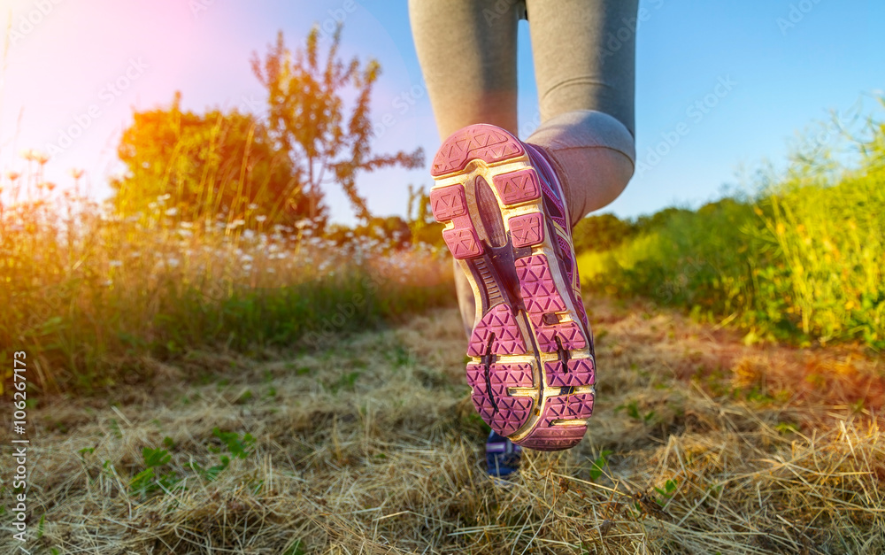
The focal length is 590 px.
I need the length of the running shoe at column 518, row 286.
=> Maybe 295 millimeters.
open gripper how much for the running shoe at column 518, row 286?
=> About 92 millimeters across.
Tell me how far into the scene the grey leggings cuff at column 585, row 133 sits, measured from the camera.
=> Close to 575 millimeters.
